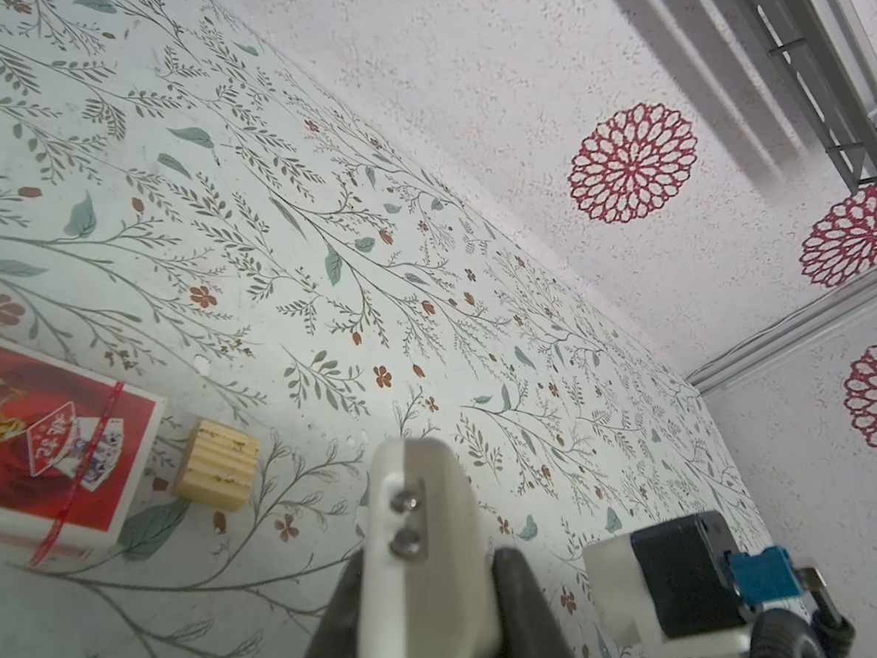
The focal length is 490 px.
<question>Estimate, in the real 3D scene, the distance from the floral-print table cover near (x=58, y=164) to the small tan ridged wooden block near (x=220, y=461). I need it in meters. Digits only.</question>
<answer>0.179</answer>
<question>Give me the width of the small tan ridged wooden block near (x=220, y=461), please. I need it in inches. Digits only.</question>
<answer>1.2</answer>
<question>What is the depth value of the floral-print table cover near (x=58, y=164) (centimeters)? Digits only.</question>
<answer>26.7</answer>
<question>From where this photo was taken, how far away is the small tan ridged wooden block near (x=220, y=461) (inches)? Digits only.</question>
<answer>8.7</answer>
